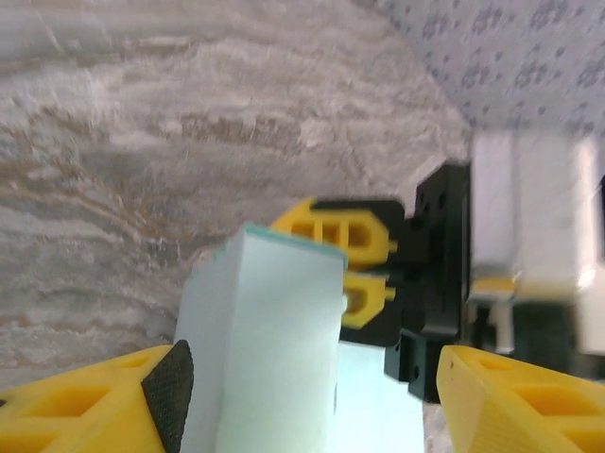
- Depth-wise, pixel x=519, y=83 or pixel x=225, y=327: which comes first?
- Pixel x=225, y=327
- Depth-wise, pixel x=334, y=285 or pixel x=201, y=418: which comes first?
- Pixel x=201, y=418
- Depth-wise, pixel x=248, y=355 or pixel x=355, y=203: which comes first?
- Pixel x=248, y=355
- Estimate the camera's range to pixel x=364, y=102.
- 456mm
